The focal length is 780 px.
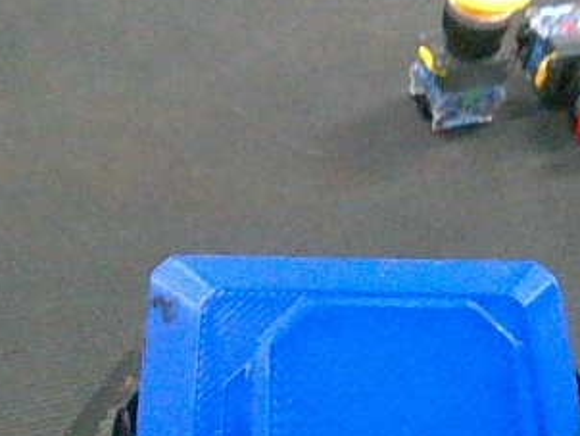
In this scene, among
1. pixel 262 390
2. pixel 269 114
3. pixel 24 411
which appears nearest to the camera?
pixel 262 390

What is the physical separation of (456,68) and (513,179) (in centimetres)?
5.8

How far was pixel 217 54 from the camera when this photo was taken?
417 mm

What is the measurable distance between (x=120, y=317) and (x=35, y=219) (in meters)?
0.066

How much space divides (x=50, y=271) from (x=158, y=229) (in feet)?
0.158

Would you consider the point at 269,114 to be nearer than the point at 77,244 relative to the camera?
No

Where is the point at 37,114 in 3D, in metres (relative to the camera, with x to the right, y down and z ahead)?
(-0.125, -0.052, 0.381)

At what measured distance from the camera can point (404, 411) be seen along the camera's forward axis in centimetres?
7.4

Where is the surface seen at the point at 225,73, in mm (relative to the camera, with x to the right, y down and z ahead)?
(-34, -76, 407)

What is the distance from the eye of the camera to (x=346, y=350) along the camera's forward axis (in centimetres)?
7.7

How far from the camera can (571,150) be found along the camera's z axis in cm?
37.5

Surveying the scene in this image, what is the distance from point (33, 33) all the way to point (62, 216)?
0.464 feet

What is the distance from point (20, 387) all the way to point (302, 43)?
9.37 inches

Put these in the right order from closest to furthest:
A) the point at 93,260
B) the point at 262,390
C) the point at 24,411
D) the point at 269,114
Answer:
the point at 262,390 < the point at 24,411 < the point at 93,260 < the point at 269,114

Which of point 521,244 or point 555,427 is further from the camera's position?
point 521,244

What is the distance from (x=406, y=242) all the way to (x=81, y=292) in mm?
137

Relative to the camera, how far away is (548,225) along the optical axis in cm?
34.6

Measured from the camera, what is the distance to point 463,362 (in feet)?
0.255

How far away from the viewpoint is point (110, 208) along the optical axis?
0.341 meters

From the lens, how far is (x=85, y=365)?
290 mm

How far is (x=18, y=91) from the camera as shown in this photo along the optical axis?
0.392 meters

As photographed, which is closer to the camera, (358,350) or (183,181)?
(358,350)

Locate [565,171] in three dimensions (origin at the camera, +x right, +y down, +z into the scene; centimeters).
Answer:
(12.8, -2.2, 36.7)
